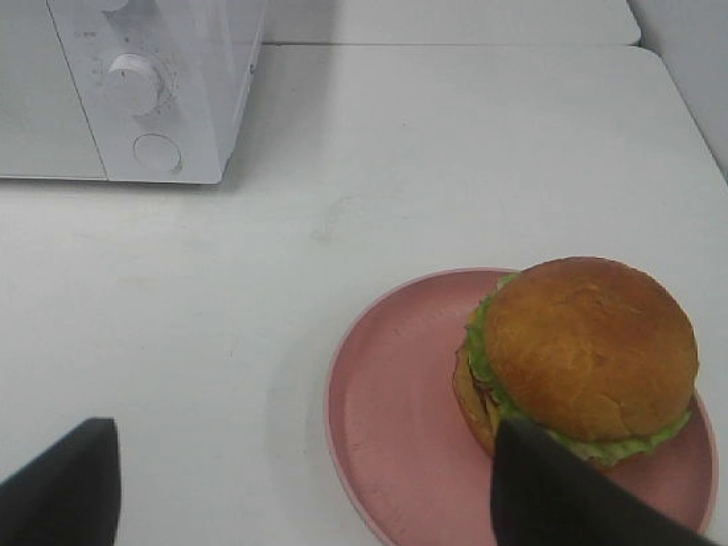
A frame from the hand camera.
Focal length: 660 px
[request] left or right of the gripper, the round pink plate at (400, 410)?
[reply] right
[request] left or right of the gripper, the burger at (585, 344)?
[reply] right
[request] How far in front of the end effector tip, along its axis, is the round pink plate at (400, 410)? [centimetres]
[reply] 24.4 cm
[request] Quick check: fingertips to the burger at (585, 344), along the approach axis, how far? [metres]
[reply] 0.180 m
